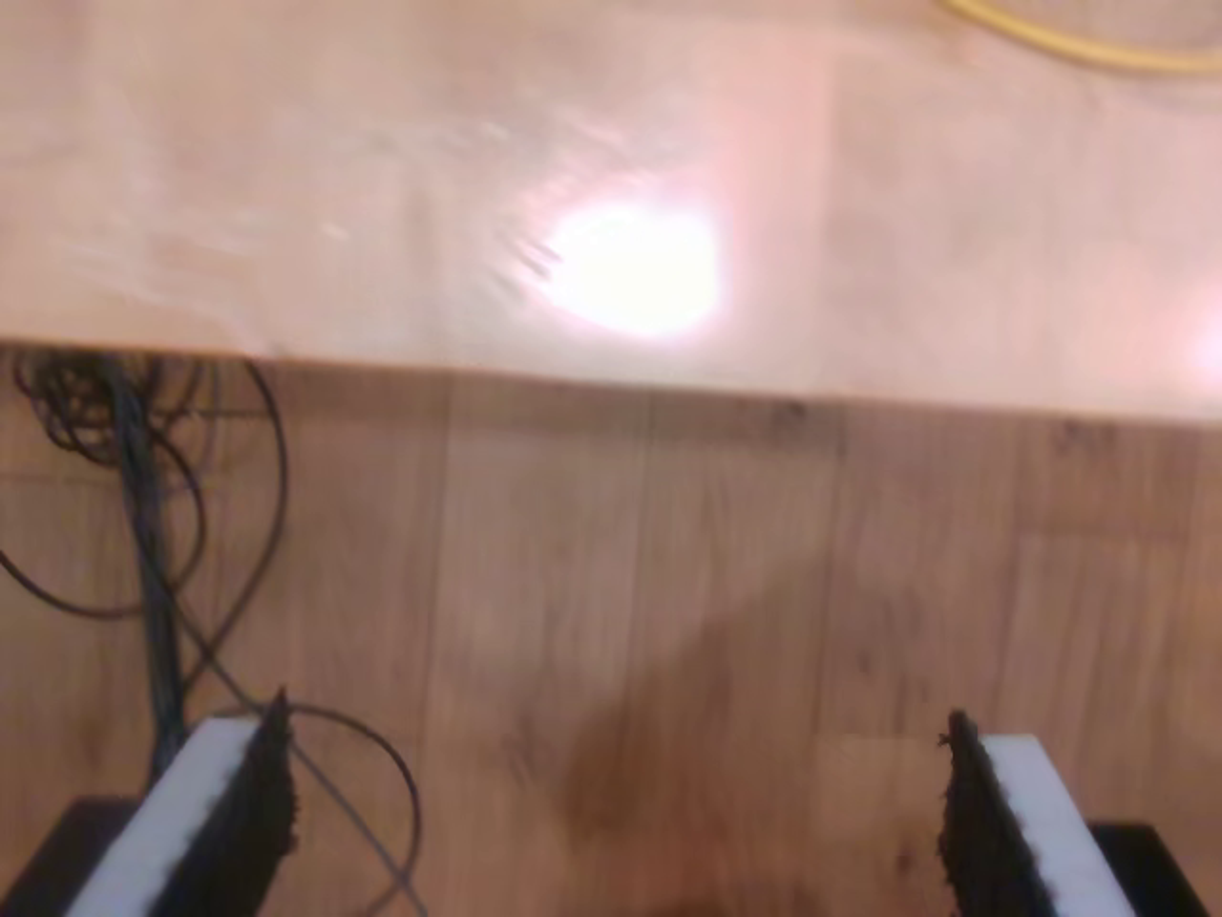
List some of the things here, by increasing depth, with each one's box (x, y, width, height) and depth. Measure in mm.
- yellow cable: [941, 0, 281, 76]; 361 mm
- black cable: [0, 352, 428, 565]; 1063 mm
- black cable: [101, 359, 86, 426]; 1073 mm

